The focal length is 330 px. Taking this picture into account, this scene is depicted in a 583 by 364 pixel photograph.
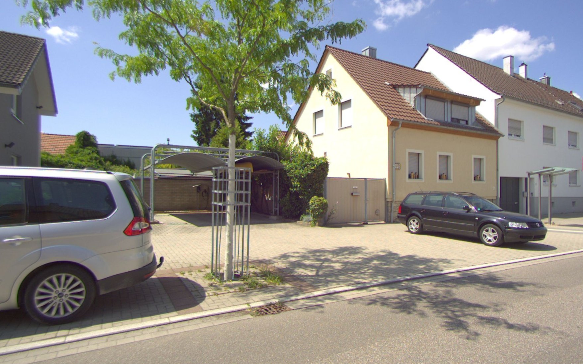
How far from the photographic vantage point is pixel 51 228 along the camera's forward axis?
367 cm

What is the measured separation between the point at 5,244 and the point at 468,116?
21850 millimetres

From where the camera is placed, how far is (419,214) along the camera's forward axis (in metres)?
11.5

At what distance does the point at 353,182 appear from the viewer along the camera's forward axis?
1497 centimetres

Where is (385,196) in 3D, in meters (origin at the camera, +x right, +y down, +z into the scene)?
(4.57, 0.67, 15.84)

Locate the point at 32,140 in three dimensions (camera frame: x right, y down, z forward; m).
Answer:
(-13.95, -2.15, 17.89)

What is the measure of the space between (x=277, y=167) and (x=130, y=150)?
117ft

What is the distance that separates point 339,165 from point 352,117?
2.72m

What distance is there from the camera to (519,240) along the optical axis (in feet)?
33.0

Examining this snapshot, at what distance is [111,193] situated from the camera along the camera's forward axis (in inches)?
160

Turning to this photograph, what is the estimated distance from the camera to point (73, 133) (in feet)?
120

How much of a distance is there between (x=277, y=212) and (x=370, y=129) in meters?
6.27

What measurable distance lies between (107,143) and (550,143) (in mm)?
47279

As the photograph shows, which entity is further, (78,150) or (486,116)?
(78,150)

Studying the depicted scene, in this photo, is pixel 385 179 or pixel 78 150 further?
pixel 78 150

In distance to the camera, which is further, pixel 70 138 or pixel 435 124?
pixel 70 138

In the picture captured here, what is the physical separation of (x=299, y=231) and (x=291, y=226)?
1.37 m

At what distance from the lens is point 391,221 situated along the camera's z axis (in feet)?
50.5

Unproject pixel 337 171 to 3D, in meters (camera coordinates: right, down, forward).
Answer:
(2.67, -0.62, 19.03)

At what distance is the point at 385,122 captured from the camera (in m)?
15.8

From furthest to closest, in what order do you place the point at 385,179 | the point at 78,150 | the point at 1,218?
1. the point at 78,150
2. the point at 385,179
3. the point at 1,218

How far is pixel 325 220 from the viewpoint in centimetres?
1389

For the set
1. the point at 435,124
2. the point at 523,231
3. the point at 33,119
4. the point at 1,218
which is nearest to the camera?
the point at 1,218
